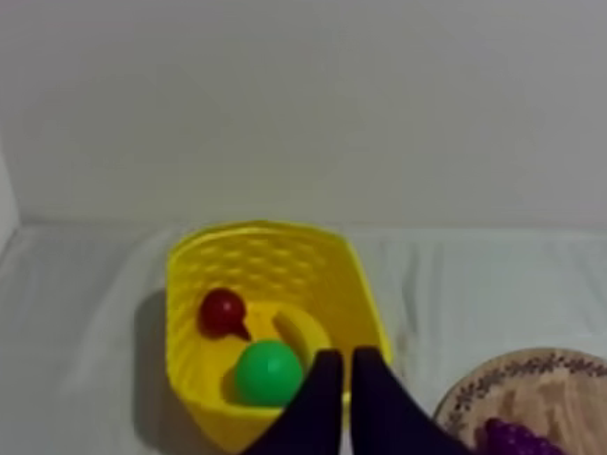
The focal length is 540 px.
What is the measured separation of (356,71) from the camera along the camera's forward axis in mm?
648

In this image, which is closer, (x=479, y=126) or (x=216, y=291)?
(x=216, y=291)

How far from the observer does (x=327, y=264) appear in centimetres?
58.7

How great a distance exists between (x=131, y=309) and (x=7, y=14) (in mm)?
411

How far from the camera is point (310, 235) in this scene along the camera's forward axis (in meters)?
0.587

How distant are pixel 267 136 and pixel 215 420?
15.34 inches

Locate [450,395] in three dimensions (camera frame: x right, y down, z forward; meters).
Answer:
(0.156, 0.180, 0.544)

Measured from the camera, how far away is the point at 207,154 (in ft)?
2.308

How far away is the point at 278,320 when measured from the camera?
1.998 ft

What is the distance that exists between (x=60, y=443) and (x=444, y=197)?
0.588m

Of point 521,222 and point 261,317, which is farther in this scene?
point 521,222

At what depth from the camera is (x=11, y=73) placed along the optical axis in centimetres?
62.1

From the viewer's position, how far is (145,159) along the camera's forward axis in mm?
704

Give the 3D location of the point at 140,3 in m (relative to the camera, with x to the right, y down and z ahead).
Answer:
(-0.198, -0.268, 0.587)

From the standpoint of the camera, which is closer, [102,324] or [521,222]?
[102,324]

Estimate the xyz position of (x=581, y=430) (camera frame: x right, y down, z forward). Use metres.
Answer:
(0.302, 0.222, 0.505)

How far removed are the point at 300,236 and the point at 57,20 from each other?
407mm

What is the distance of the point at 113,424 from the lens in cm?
50.0

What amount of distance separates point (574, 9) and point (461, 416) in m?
0.520

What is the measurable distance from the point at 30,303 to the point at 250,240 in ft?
1.003

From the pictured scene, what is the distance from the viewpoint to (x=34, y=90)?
2.092 feet
